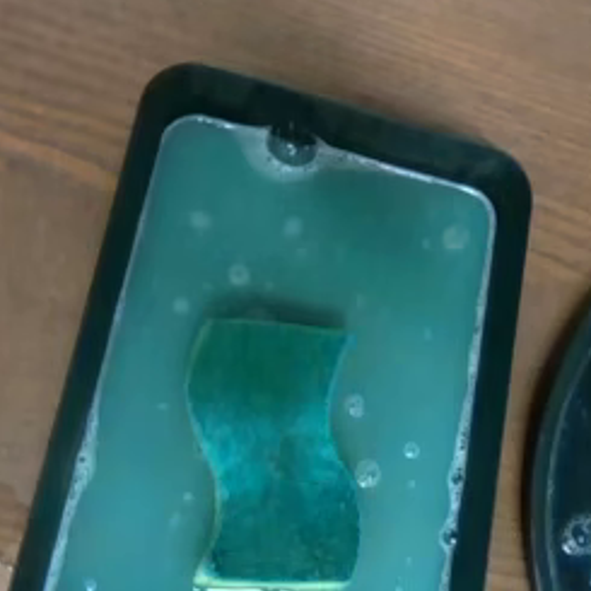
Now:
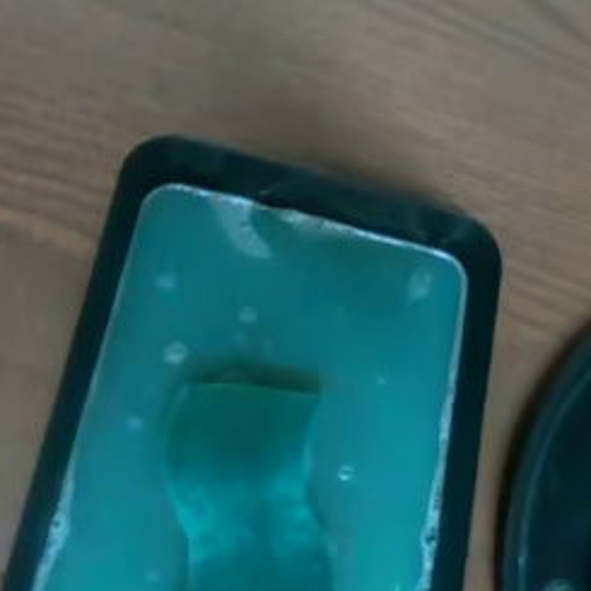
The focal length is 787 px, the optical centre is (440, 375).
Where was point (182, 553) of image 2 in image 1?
[207, 490]
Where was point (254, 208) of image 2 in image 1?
[279, 141]
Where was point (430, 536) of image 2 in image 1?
[457, 476]
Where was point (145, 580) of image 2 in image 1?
[170, 519]
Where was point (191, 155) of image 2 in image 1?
[213, 85]
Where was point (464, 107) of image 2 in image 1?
[492, 36]
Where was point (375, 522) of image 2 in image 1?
[401, 461]
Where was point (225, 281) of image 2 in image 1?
[248, 215]
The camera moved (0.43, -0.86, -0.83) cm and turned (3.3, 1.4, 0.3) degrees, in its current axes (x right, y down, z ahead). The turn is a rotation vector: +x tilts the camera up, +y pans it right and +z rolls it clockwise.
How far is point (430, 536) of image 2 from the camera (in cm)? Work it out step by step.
Match in image 1: (457, 476)
Lens distortion: small
Without the rotation = (457, 476) rotated by (-3.3, -1.4, -0.3) degrees = (438, 522)
Disparity in y = 522 - 536 = -14 px
Pixels from centre = 522 - 375 = 147 px
Depth = (focal length * move down - pixels from centre * move ahead) / disparity = (787 * (-0.86) - 147 * (-0.83)) / (-14) = (-676.82 - (-122.01)) / (-14) = -554.81 / (-14) = 39.6 cm
